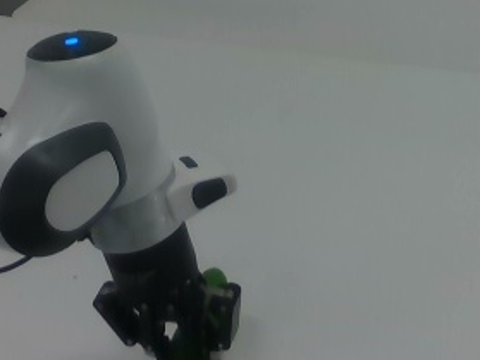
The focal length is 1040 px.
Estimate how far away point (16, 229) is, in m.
0.731
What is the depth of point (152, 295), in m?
0.875
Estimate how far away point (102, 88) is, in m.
0.776
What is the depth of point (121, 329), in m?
0.947
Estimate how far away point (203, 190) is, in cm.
86.4
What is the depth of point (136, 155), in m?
0.812
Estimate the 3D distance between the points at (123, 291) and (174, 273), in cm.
4.9
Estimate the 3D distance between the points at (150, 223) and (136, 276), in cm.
5.8
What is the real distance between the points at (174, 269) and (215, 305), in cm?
5.9
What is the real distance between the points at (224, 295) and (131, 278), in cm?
8.6
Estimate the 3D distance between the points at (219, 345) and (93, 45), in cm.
30.7
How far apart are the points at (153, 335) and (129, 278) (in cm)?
9.3
